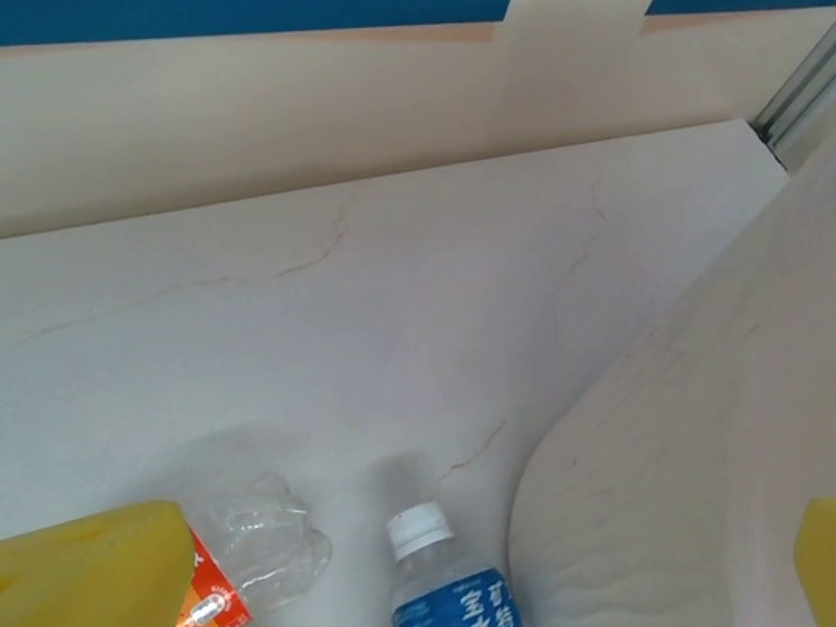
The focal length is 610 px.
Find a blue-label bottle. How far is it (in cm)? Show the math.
Pixel: (453, 615)
Endpoints: (394, 594), (507, 586)
Apparent size = √((507 − 394)² + (594 − 586)²) = 113 px
Actual size ≈ 5.4 cm
Depth = focal length × actual size ÷ apparent size = 610 × 5.4 ÷ 113 = 29.2 cm
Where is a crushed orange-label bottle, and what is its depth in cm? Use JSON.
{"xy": [242, 561], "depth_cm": 26.9}
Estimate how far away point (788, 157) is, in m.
0.69
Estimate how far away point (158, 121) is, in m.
0.36
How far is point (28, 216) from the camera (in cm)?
37.2
